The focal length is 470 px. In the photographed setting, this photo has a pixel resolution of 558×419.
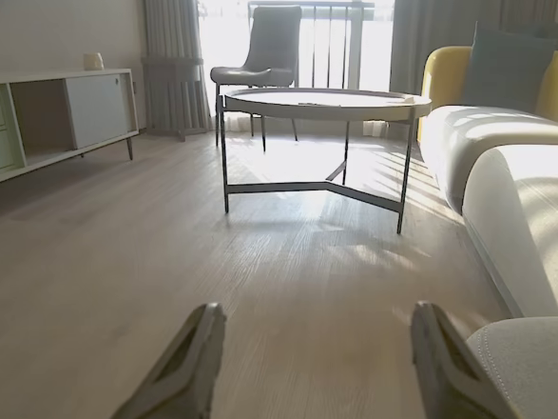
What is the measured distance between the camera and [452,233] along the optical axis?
1.607 meters

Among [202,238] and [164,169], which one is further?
[164,169]

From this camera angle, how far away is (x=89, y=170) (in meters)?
2.554

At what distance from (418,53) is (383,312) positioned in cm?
285.0

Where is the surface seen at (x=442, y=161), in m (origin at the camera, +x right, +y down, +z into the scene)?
(0.707, -0.206, 1.996)

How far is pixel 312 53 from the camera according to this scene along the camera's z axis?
3.736 metres

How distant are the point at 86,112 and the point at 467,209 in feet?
5.700

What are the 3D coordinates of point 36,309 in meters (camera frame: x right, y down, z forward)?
(-0.605, 0.251, 1.206)

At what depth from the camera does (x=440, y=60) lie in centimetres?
273.3

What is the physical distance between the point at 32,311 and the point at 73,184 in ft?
3.991

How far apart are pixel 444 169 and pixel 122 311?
54.32 inches

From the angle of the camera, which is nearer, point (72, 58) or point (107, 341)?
point (107, 341)

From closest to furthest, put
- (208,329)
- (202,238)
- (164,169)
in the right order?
(208,329) → (202,238) → (164,169)

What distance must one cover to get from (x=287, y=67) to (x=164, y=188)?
1.604 metres

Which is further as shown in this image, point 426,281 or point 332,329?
point 426,281

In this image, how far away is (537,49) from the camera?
2458mm

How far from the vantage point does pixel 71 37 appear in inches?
112.64

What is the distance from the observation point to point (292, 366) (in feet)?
3.137

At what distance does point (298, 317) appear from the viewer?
1.130 metres

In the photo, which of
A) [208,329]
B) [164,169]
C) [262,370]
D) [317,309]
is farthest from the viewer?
[164,169]

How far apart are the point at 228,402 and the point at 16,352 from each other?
0.504m

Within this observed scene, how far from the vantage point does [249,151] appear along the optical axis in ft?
9.306

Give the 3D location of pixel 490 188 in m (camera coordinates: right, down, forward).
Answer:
(0.609, -0.062, 1.319)
